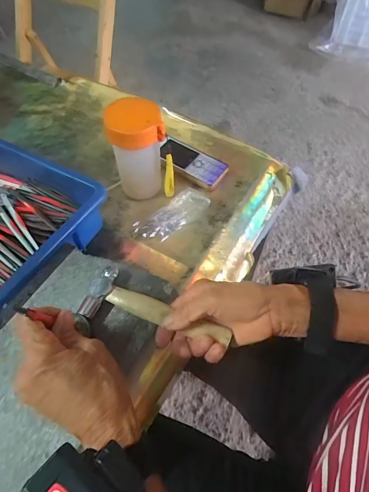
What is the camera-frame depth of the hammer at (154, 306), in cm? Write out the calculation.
Opposite edges: (82, 301), (232, 332)
Actual size across the line of sight ≈ 15.1 cm
Size in the image = √((232 − 82)² + (332 − 301)²) = 153 px
Focal length ≈ 340 px
Depth = focal length × actual size ÷ size in the image = 340 × 15.1 ÷ 153 = 33.6 cm
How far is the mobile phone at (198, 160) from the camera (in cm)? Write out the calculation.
Opposite edges: (160, 147), (223, 177)
Actual size across the line of sight ≈ 11.0 cm
Size in the image = √((223 − 160)² + (177 − 147)²) = 70 px
Depth = focal length × actual size ÷ size in the image = 340 × 11.0 ÷ 70 = 53.4 cm
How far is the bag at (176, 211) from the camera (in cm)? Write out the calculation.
Opposite edges: (139, 239), (204, 194)
Actual size across the line of sight ≈ 11.0 cm
Size in the image = √((204 − 139)² + (239 − 194)²) = 79 px
Depth = focal length × actual size ÷ size in the image = 340 × 11.0 ÷ 79 = 47.3 cm
